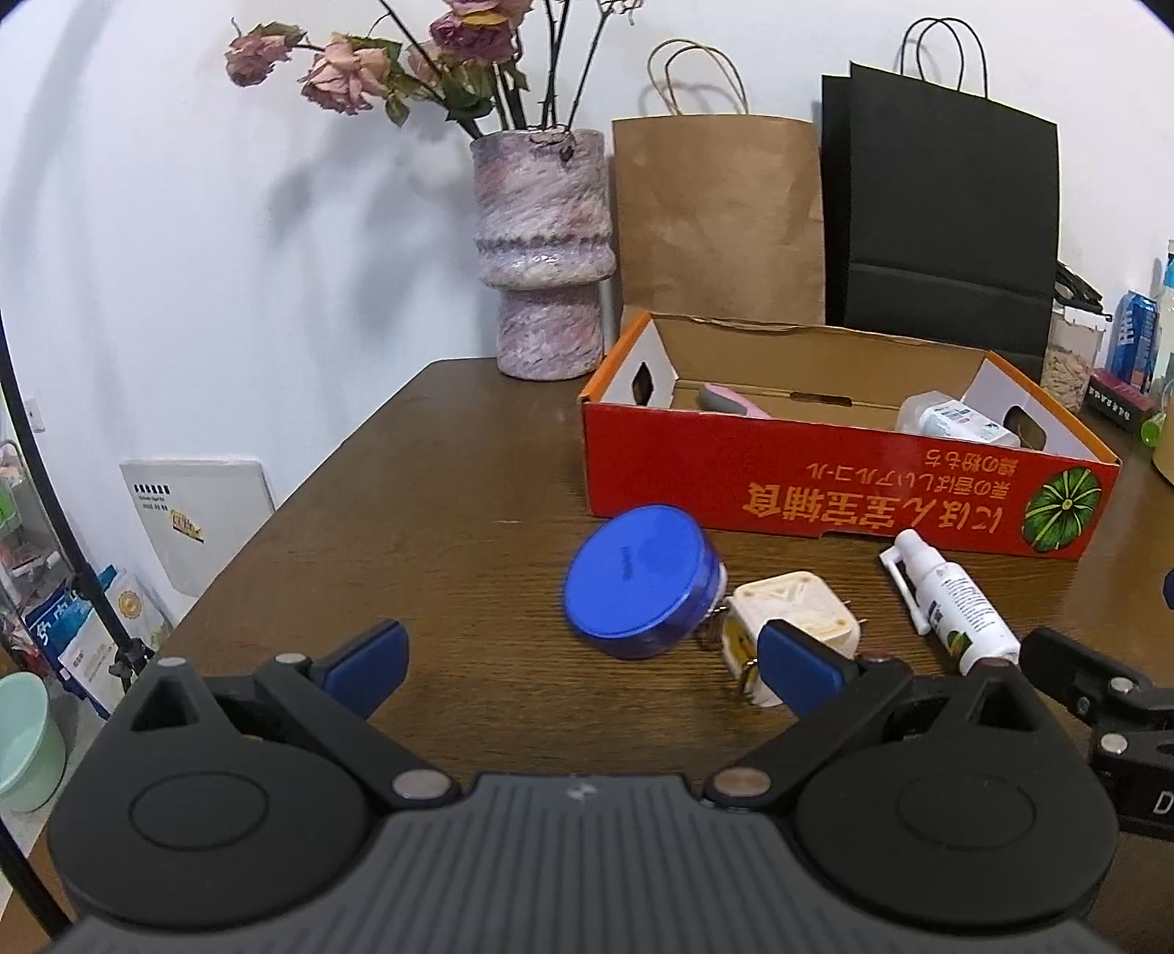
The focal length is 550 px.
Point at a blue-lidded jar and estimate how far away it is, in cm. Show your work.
Pixel: (637, 580)
Opposite edges: (587, 638), (699, 526)
Size in pixels = √((699 - 587)² + (638 - 526)²) = 158 px
Physical size ≈ 6.1 cm
Distance from the camera = focal length · physical size / size in pixels = 550 · 6.1 / 158 = 21.2 cm
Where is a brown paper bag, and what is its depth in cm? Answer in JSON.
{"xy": [723, 221], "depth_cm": 45.3}
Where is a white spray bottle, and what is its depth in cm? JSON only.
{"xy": [946, 613], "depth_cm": 19.3}
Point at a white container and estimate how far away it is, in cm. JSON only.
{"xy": [954, 422], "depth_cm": 30.7}
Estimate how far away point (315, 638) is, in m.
0.23
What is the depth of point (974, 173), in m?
0.35
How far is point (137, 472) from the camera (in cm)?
78.5
